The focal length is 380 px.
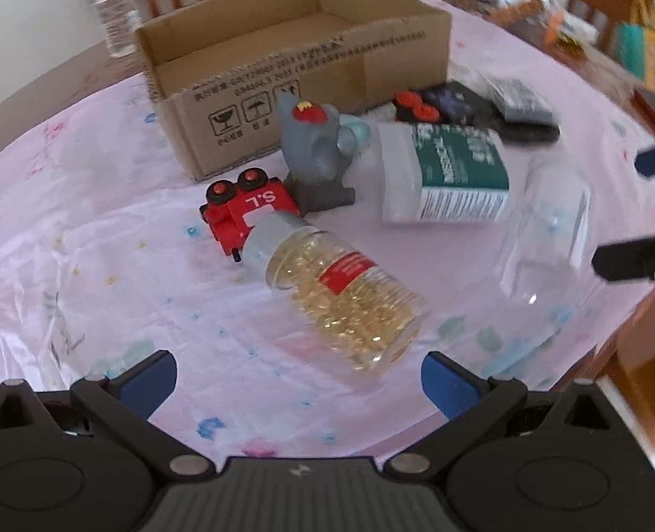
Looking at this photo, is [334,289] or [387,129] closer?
[334,289]

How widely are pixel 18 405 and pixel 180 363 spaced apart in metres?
0.123

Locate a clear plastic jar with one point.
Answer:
(550, 224)

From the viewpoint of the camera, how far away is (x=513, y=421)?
0.274 ft

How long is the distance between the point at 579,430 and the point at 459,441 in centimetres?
2.8

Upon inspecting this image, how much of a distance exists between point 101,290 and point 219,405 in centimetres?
11.5

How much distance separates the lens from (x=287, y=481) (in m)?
0.055

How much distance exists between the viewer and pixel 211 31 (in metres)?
0.379

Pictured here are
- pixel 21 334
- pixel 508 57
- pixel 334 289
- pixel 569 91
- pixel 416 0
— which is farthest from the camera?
pixel 508 57

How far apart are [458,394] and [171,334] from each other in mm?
157

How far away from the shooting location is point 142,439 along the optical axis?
0.064m

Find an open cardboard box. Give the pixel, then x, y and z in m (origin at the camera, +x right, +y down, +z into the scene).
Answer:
(298, 73), at (-0.018, -0.134, 0.237)

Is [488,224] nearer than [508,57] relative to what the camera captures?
Yes

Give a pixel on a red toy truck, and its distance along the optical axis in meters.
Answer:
(249,214), 0.207 meters

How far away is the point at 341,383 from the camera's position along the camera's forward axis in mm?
179

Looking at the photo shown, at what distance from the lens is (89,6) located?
835 millimetres

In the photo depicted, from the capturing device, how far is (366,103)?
0.288 metres

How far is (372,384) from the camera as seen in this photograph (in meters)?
0.178

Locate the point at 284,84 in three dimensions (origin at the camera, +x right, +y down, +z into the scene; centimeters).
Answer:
(-2.8, -12.6, 23.8)

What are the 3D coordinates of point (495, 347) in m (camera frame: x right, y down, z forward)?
(0.089, 0.043, 0.182)
